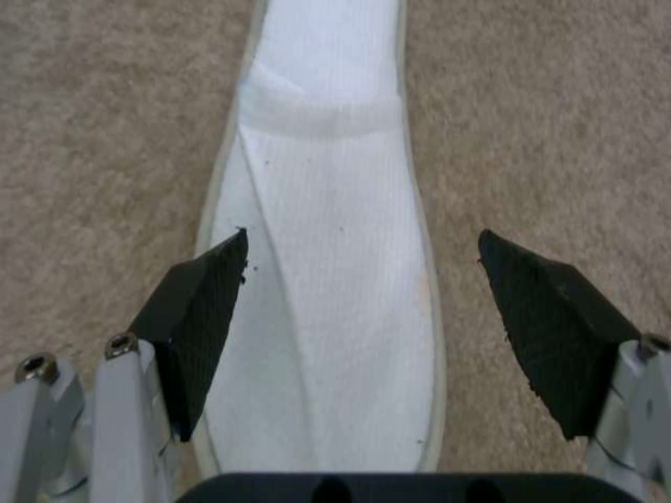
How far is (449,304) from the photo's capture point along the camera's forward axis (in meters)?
0.172

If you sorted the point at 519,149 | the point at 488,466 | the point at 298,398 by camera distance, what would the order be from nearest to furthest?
the point at 298,398, the point at 488,466, the point at 519,149

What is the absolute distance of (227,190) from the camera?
159 millimetres

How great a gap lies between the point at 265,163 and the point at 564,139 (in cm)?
19.9

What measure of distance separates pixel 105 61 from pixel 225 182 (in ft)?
0.294

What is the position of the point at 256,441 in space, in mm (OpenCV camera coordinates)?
(-31, 55, 130)

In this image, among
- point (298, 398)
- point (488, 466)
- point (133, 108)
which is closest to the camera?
point (298, 398)

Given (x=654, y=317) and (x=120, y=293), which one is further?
(x=654, y=317)

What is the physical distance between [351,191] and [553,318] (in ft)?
0.294

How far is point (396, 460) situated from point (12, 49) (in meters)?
0.243

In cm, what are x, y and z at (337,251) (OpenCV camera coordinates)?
(0.0, 0.0, 14.4)

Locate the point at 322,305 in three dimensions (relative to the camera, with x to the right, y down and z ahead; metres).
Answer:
(-0.006, 0.016, 0.136)

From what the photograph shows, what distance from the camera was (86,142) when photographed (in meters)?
0.164

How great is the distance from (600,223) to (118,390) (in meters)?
0.252

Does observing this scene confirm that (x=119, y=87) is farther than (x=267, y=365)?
Yes

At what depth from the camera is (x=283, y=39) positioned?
173 millimetres

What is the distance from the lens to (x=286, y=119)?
0.156m

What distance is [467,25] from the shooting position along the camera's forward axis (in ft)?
0.766

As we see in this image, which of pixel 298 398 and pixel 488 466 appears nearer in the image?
pixel 298 398

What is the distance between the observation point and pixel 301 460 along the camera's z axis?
0.130m

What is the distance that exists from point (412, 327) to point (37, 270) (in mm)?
166

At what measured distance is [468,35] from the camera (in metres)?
0.231

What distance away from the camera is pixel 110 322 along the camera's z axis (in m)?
0.144
